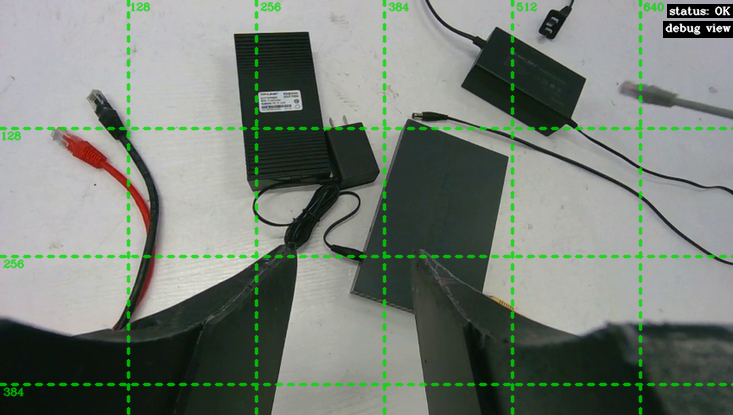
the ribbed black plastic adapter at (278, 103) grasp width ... 0.066m
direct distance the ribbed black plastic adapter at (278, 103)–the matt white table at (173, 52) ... 0.122m
